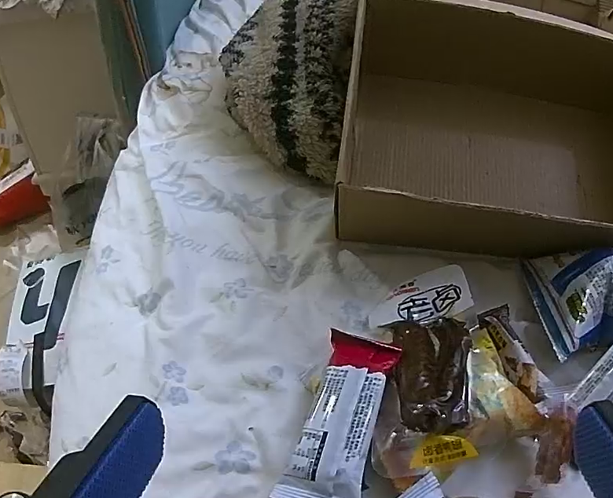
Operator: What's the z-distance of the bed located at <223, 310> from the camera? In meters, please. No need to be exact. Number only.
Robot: 0.33
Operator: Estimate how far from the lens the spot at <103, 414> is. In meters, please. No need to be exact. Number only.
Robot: 0.28
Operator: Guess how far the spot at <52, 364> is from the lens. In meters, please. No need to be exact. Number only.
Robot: 0.65
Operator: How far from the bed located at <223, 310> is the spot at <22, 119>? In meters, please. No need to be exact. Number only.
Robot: 0.85
